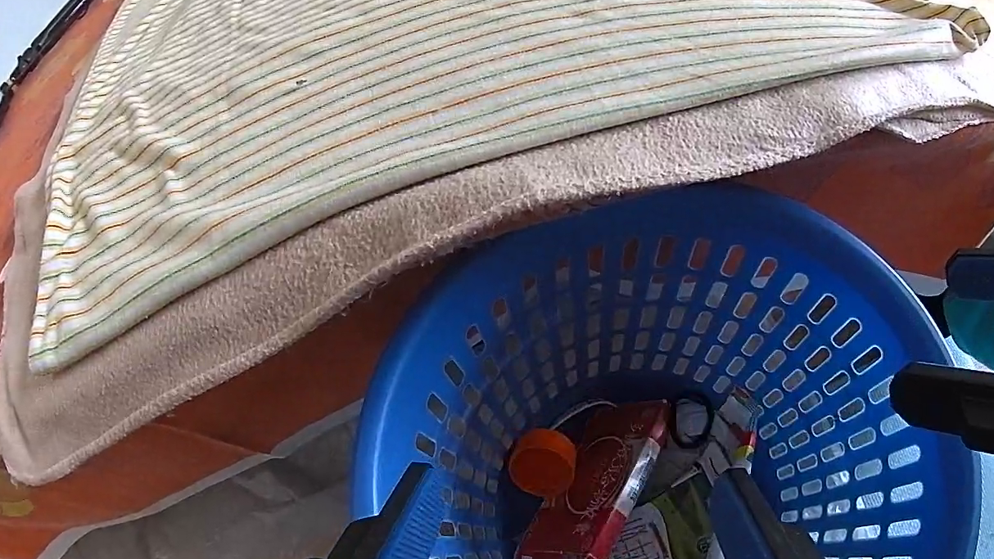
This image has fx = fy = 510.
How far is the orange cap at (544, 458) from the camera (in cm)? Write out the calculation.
True span ≈ 4.9 cm
Edge pixels: (532, 494), (554, 429)
Apparent span = sqrt((554 - 532)^2 + (494 - 429)^2) = 69 px
Distance from the camera = focal length * true span / apparent span = 510 * 4.9 / 69 = 36.2 cm
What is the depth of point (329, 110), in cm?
14.8
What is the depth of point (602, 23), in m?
0.167
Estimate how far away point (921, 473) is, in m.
0.187
